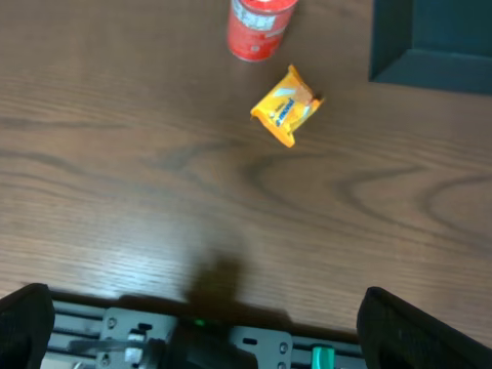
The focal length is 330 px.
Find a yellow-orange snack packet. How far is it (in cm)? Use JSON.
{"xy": [290, 103], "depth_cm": 37.4}
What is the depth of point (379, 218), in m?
0.39
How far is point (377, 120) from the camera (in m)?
0.40
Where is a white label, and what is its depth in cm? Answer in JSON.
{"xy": [258, 22], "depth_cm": 32.9}
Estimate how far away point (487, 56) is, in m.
0.32
